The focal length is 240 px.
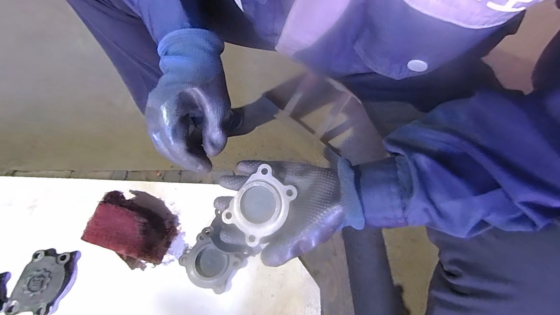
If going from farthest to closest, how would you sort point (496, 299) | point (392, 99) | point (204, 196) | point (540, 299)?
point (204, 196) > point (392, 99) > point (496, 299) > point (540, 299)

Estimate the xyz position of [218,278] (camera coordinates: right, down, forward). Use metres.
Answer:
(-0.092, 0.182, 0.360)

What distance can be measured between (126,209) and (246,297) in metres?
0.23

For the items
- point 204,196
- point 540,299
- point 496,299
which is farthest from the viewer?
point 204,196

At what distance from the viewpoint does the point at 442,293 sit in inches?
10.86

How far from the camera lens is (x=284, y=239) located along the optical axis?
253mm

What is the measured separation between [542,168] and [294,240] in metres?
0.21

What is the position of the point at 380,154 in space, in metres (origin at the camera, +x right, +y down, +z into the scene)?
(0.253, -0.008, 0.603)

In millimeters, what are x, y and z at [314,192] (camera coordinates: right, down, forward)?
(38, 39, 263)

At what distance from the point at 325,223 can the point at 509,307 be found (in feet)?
0.61

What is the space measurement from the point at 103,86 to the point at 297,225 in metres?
0.74

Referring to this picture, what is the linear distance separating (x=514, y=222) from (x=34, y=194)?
0.68 meters

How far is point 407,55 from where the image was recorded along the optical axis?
178 mm

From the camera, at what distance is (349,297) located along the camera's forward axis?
370 mm

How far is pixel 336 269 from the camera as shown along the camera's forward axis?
389 millimetres

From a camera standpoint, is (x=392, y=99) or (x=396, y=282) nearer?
(x=392, y=99)

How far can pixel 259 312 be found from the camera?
1.153 ft

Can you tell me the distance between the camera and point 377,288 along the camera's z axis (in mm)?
490

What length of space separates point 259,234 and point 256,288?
144 millimetres

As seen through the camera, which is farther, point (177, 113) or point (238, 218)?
point (238, 218)

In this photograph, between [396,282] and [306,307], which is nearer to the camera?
[306,307]

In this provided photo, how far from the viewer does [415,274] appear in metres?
0.50

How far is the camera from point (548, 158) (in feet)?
0.57
